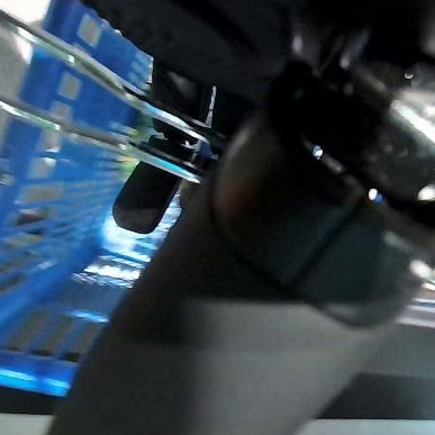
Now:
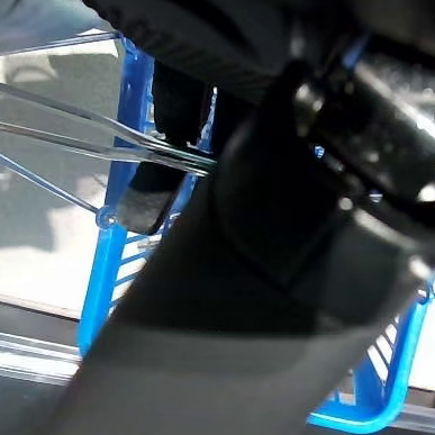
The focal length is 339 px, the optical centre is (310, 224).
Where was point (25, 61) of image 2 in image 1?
out of view
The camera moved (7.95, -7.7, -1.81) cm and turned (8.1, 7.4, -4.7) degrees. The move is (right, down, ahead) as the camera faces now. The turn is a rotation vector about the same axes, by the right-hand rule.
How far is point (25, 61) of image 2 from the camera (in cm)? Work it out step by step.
Match in image 1: out of view, so can't triangulate
Depth ≈ 45.3 cm
